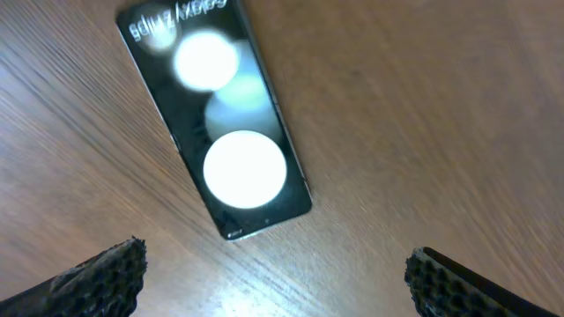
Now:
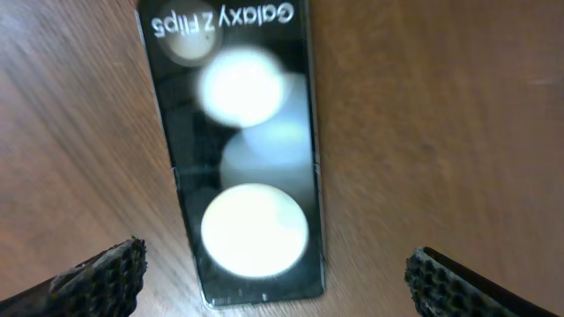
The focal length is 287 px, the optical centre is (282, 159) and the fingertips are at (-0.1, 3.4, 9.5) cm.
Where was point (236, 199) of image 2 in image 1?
[224, 145]
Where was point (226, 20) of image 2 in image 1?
[181, 15]
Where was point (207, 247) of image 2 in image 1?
[211, 190]
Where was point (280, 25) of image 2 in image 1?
[220, 10]
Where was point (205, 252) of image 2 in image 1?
[212, 195]
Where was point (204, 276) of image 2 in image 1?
[216, 215]
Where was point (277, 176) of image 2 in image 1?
[249, 121]
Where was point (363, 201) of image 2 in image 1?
[322, 127]
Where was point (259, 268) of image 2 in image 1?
[256, 198]
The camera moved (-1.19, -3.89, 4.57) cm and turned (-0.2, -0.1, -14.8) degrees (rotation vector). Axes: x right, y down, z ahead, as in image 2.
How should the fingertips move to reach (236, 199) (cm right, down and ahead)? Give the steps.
Same point in image 1: (224, 145)
Lens distortion: small
With the camera's turn undone = (224, 145) rotated by (0.2, 0.1, 14.8) degrees = (230, 130)
Parallax in y = 130 - 199 = -69 px
Pixels from centre = 130 - 159 = -29 px
Depth = (focal length × move down - pixels from centre × move ahead) / parallax = (287 × (-3.89) - (-29) × 4.57) / (-69) = (-1116.43 - (-132.53)) / (-69) = -983.9 / (-69) = 14.3 cm
Right of the camera = (x - centre x) × depth / focal length = (236 - 282) × 14.3 / 287 = -2.3 cm
Down from the camera = (y - centre y) × depth / focal length = (199 - 159) × 14.3 / 287 = 2.0 cm
Offset = (right, down, depth) - fingertips = (-2.3, 2.0, 14.3) - (-0.1, 3.4, 9.5) = (-2.2, -1.4, 4.8) cm
Would the fingertips close on that exact spot? no
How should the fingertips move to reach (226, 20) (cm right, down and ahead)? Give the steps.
Same point in image 1: (181, 15)
Lens distortion: small, but the parallax is too slight for a reliable depth
Depth ≈ 12.2 cm
Right of the camera = (x - centre x) × depth / focal length = (226 - 282) × 12.2 / 287 = -2.4 cm
Down from the camera = (y - centre y) × depth / focal length = (20 - 159) × 12.2 / 287 = -5.9 cm
Offset = (right, down, depth) - fingertips = (-2.4, -5.9, 12.2) - (-0.1, 3.4, 9.5) = (-2.3, -9.3, 2.7) cm
Would the fingertips close on that exact spot? no
